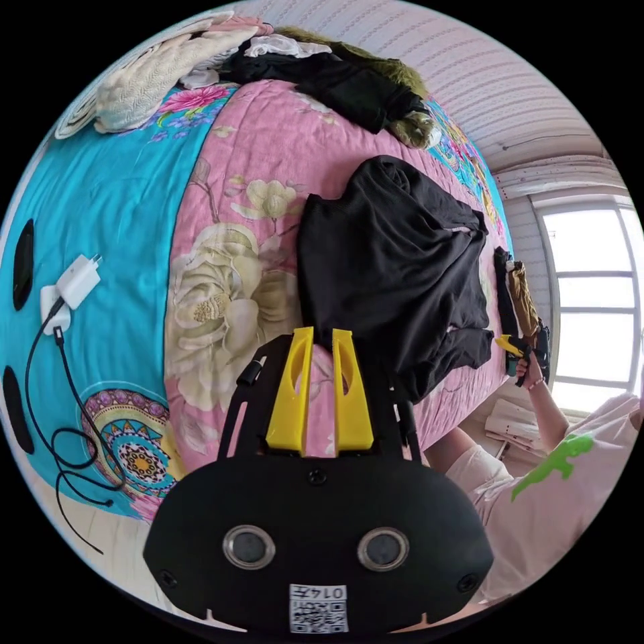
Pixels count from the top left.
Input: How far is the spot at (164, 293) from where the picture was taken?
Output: 5.7 inches.
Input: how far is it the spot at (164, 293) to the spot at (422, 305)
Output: 13.3 inches.
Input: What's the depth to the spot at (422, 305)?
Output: 10.7 inches.
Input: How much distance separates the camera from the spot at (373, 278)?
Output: 9.5 inches.
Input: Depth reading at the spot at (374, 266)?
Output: 9.4 inches.
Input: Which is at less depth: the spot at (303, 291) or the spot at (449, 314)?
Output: The spot at (303, 291).
